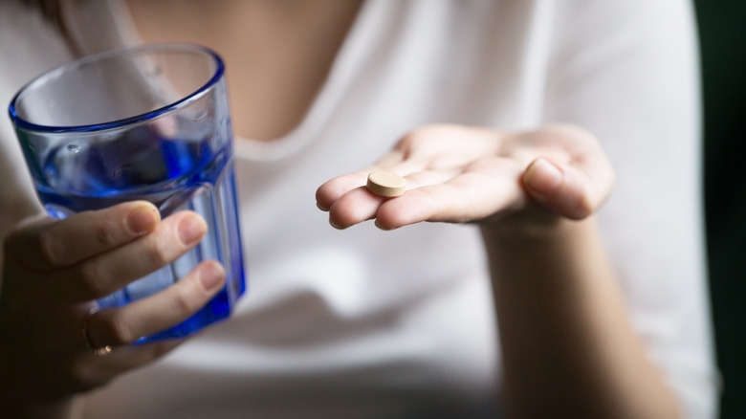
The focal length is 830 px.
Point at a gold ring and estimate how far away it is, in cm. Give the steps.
Location: (88, 337)
Opposite edges: (85, 314), (100, 357)
Apparent size = sqrt((100 - 85)^2 + (357 - 314)^2) = 46 px
True size ≈ 1.9 cm
Distance = focal length * true size / apparent size = 830 * 1.9 / 46 = 34.3 cm
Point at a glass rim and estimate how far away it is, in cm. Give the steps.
Location: (120, 121)
Opposite edges: (10, 115), (222, 61)
Apparent size = sqrt((222 - 10)^2 + (115 - 61)^2) = 219 px
True size ≈ 7.8 cm
Distance = focal length * true size / apparent size = 830 * 7.8 / 219 = 29.6 cm
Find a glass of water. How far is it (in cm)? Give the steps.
Location: (139, 153)
Opposite edges: (73, 61), (239, 294)
Apparent size = sqrt((239 - 73)^2 + (294 - 61)^2) = 286 px
True size ≈ 11.1 cm
Distance = focal length * true size / apparent size = 830 * 11.1 / 286 = 32.2 cm
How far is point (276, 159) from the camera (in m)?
0.45
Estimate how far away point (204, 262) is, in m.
0.34
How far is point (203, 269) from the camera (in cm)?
33.8
